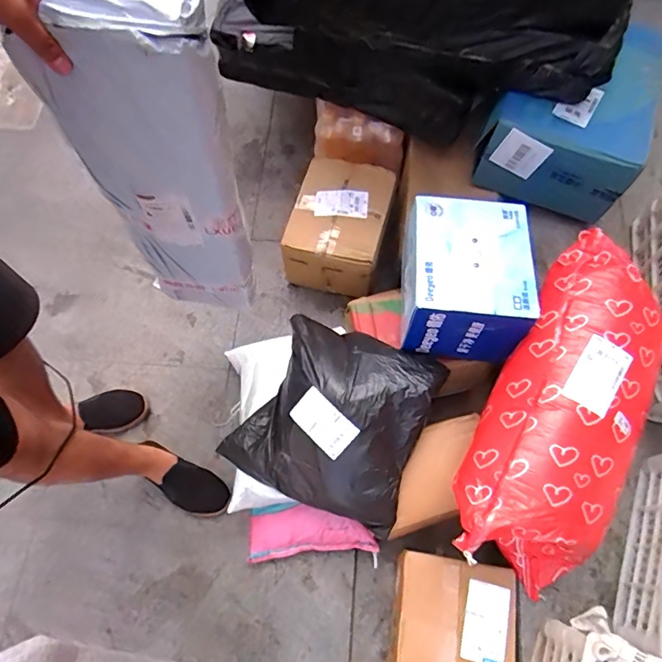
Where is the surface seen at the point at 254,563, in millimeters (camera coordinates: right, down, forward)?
(-165, 499, 1008)

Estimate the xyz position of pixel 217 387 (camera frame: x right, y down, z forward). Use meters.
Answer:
(-0.277, 0.139, 1.159)

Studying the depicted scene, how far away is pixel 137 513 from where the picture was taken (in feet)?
3.452

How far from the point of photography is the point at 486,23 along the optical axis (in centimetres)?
93.8

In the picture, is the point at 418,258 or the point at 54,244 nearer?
the point at 418,258

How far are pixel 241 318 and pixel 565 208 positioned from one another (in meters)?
0.809

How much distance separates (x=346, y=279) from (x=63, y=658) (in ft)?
2.896

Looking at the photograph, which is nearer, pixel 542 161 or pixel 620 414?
pixel 620 414

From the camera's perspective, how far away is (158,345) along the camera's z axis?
1.216m

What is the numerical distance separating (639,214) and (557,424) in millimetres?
634

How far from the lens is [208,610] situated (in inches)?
38.34

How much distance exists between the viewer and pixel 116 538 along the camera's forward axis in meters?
1.030

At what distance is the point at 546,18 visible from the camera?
3.018 ft

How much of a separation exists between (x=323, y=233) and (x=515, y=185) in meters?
0.450

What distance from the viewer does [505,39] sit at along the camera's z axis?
3.109 feet

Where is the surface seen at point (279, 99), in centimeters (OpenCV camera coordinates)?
(-15.0, -65.9, 139.8)

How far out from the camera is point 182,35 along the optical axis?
458 mm

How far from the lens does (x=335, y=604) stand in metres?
0.965

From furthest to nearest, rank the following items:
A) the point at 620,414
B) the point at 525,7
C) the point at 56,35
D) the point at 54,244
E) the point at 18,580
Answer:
the point at 54,244 → the point at 18,580 → the point at 525,7 → the point at 620,414 → the point at 56,35

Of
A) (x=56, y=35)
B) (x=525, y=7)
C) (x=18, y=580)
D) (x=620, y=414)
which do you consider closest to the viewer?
(x=56, y=35)

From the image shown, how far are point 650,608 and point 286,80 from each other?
1303mm

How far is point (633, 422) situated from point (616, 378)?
0.084 meters

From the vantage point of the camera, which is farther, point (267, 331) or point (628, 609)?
point (267, 331)
